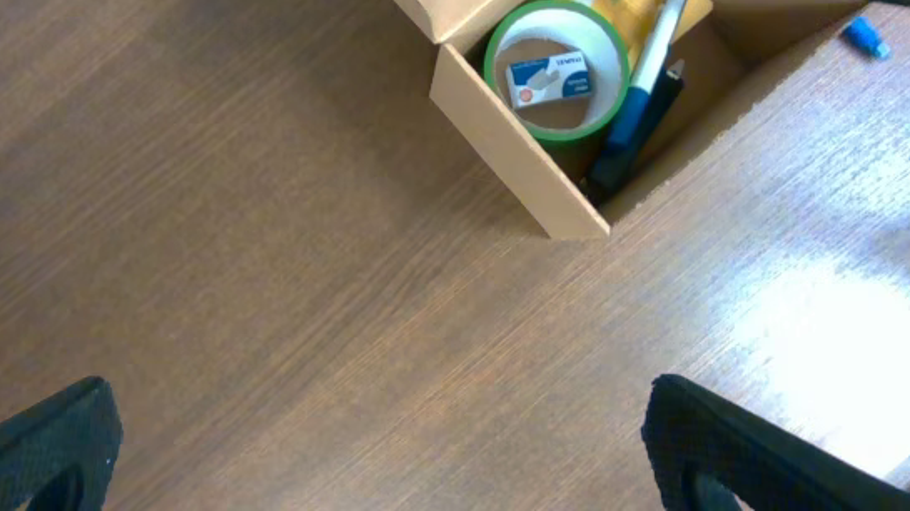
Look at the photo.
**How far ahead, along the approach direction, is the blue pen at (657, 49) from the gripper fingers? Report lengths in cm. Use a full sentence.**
Moving straight along its axis, the tool tip reaches the level of the blue pen at (657, 49) after 27.9 cm.

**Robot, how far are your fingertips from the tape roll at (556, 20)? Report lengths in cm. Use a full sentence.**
The tape roll at (556, 20) is located 32.3 cm from the end effector's fingertips.

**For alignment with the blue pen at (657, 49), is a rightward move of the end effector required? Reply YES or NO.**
YES

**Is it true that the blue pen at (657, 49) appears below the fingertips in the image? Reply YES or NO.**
NO.

